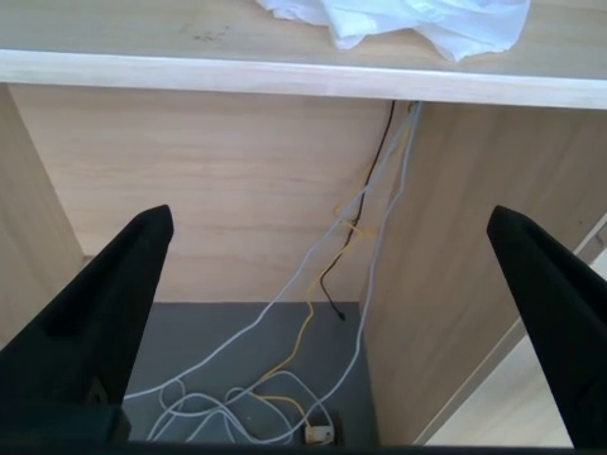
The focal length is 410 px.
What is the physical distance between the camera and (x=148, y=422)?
991 mm

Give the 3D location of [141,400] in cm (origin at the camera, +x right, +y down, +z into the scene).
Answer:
(-40.5, 43.1, 101.9)

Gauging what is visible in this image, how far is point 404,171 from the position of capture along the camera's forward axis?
0.831 m

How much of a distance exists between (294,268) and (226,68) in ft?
2.917

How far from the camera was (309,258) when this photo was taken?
1073 mm

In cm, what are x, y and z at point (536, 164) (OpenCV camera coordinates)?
(25.4, -6.8, 45.3)

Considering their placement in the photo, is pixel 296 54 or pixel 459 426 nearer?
pixel 296 54

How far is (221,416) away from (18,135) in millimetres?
755

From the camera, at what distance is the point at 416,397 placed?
78.1cm

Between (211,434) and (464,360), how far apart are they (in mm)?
671

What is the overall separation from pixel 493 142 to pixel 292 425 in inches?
31.98

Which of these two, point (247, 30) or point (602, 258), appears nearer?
point (247, 30)

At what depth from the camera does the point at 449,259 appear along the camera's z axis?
0.653 metres

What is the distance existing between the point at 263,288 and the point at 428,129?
0.648m

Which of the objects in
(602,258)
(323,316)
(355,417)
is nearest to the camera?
(602,258)

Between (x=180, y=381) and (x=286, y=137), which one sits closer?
(x=286, y=137)

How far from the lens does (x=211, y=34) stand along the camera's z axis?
25.8 cm

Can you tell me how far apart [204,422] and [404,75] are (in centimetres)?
98.7

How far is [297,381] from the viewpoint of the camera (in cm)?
107.2

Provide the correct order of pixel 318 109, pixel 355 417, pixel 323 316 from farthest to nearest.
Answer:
pixel 323 316, pixel 355 417, pixel 318 109

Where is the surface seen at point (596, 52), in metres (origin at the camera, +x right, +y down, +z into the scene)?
(0.194, -0.116, 0.276)

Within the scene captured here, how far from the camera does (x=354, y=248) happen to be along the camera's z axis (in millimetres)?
1049

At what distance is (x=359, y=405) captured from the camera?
1053 millimetres
